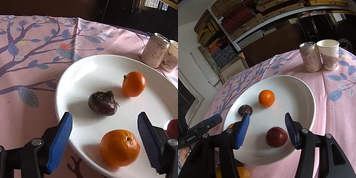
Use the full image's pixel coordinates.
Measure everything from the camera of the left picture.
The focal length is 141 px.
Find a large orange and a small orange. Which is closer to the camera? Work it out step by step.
Large orange: at (120, 147), depth: about 13.4 cm
Small orange: at (133, 83), depth: about 24.1 cm
Comparison: 13.4 < 24.1
Answer: large orange
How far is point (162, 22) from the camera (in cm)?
118.8
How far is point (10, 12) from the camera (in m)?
0.76
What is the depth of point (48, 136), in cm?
8.0
